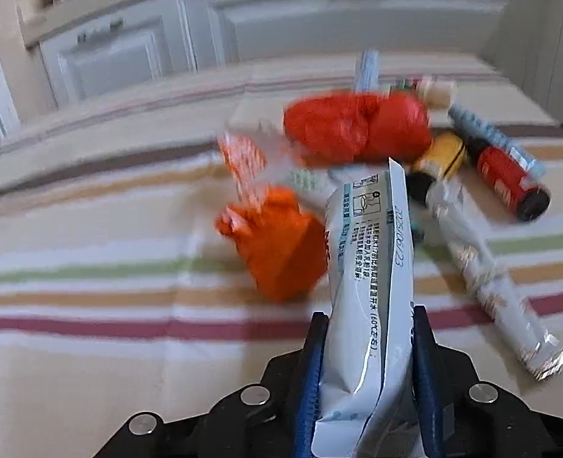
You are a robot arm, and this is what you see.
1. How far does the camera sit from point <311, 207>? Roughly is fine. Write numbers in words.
Nine inches.
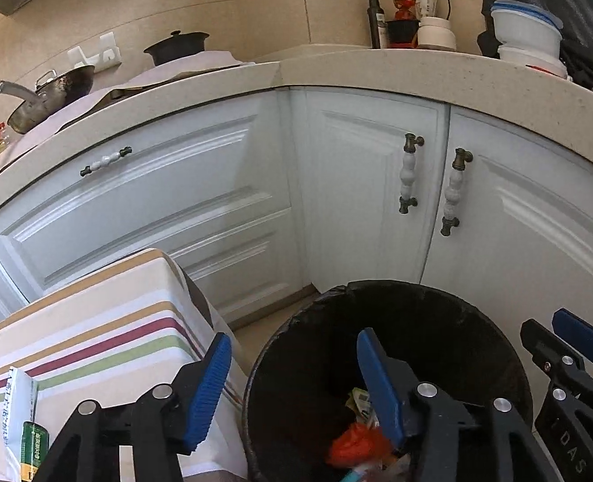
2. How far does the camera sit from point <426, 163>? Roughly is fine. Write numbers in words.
Thirteen inches.
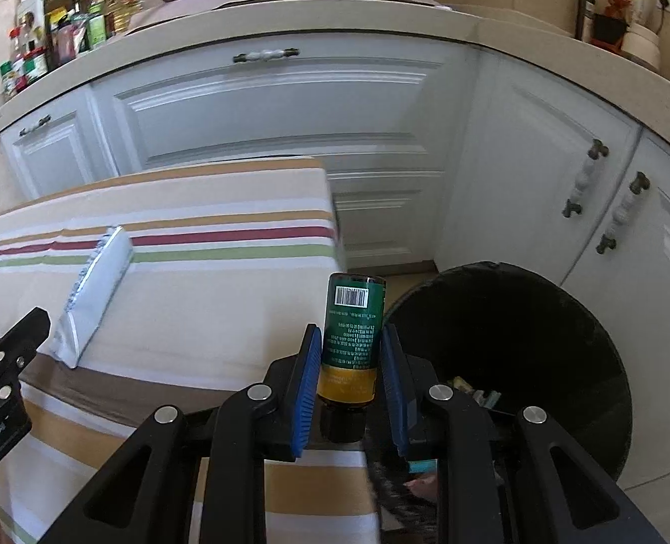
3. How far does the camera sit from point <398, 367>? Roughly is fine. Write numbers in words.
Four inches.
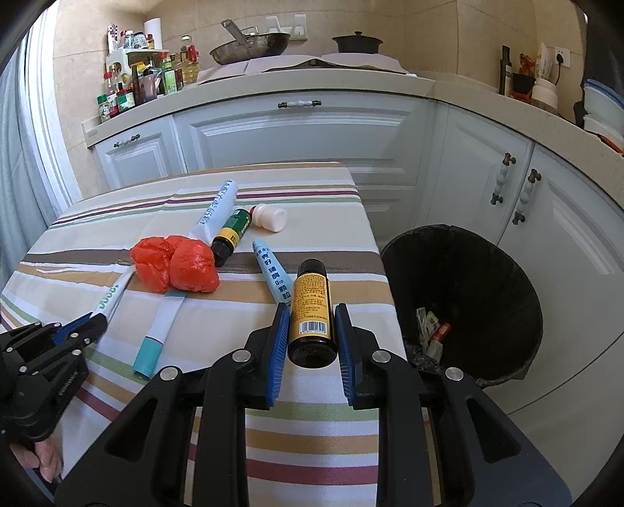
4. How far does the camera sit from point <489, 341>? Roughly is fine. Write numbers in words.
Twelve inches.
